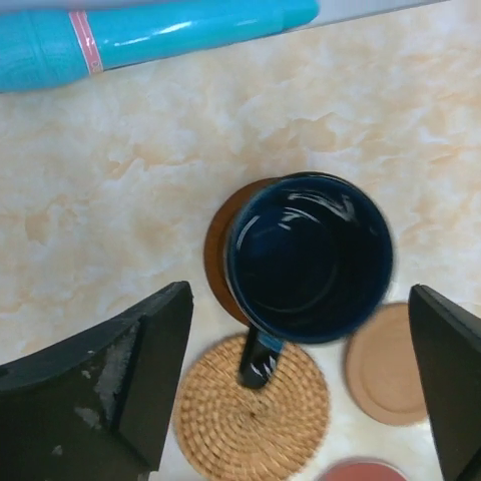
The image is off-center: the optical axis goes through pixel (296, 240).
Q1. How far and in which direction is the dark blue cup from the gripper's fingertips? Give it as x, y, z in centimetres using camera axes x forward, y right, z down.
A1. (15.1, 0.9, -1.4)

